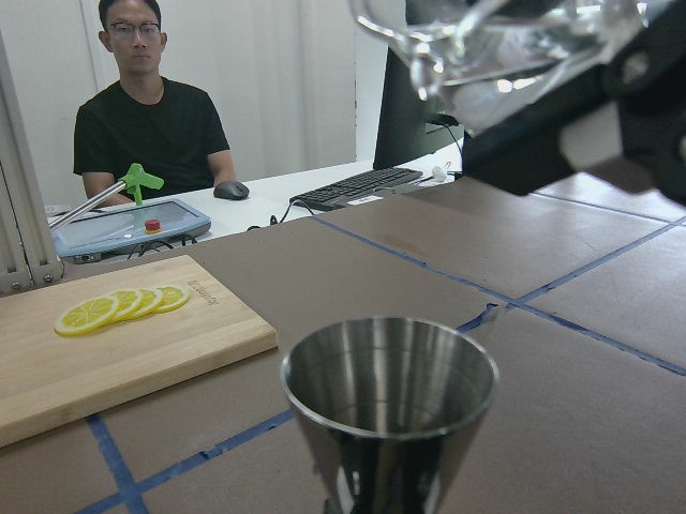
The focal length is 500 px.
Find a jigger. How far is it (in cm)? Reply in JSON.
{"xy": [389, 395], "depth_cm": 22.0}
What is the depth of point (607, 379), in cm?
40.2
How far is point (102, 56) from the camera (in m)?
2.237
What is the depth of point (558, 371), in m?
0.415
